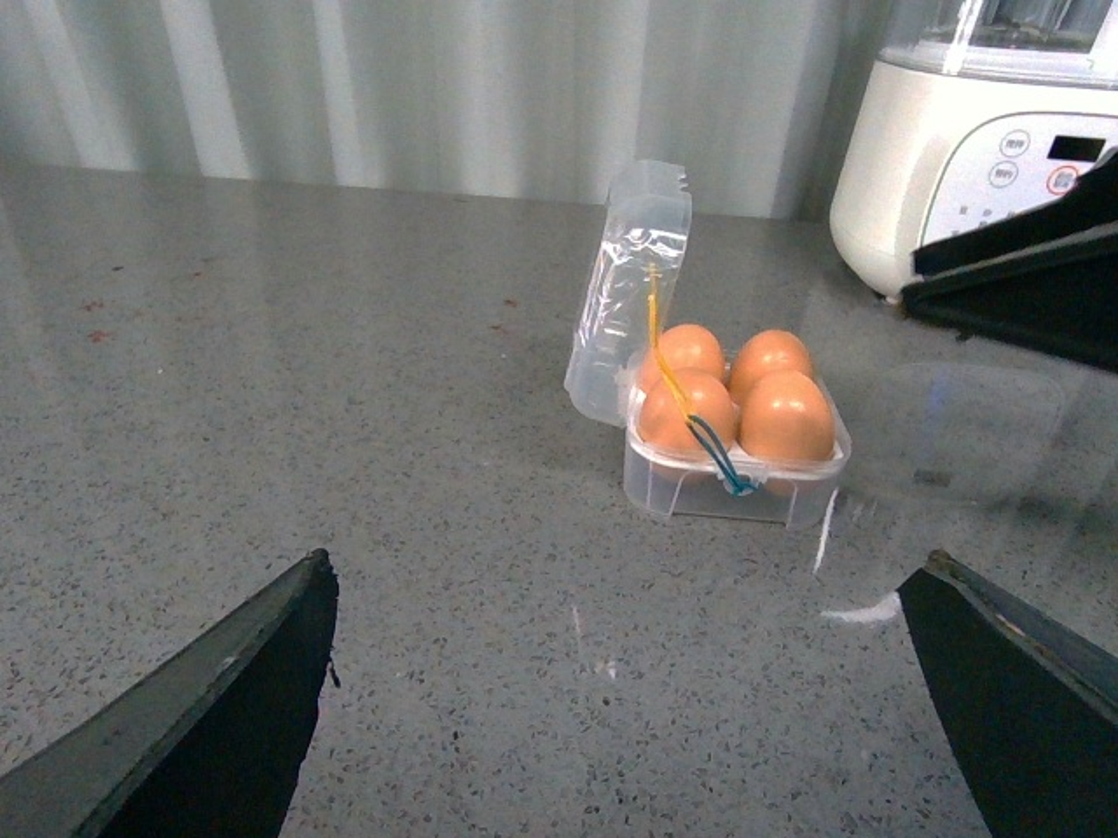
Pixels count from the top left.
* **the smooth orange-brown egg @ (786,423) measured width:** 38 millimetres
